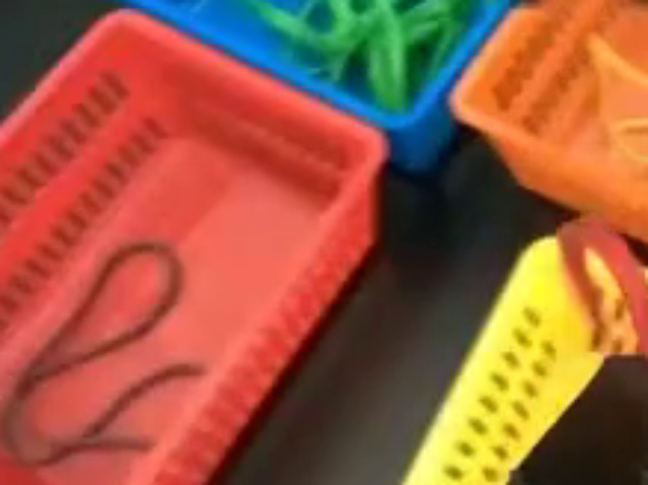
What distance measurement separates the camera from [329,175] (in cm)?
32.9

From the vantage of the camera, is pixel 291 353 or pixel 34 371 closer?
pixel 291 353

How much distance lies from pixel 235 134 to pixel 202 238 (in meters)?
0.039

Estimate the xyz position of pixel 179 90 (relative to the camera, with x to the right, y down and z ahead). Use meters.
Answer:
(-0.048, -0.053, 0.354)

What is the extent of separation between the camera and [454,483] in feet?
0.850

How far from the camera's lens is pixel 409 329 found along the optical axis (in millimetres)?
327

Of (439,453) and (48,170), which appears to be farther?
(48,170)

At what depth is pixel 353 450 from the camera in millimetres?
315

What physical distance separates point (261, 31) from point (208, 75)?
71 millimetres

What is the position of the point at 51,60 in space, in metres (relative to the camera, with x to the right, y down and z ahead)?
(-0.105, -0.073, 0.421)

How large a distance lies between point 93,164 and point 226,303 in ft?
0.220

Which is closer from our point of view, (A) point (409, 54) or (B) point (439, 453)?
(B) point (439, 453)

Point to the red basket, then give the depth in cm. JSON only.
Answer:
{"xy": [81, 329], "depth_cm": 35.6}

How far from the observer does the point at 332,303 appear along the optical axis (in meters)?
0.339

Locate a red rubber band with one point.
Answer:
[619, 291]

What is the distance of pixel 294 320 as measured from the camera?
30.8cm

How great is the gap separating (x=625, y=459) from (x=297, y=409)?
25.7 cm

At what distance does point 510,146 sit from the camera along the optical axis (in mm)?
290

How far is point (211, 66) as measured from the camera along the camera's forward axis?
324 millimetres
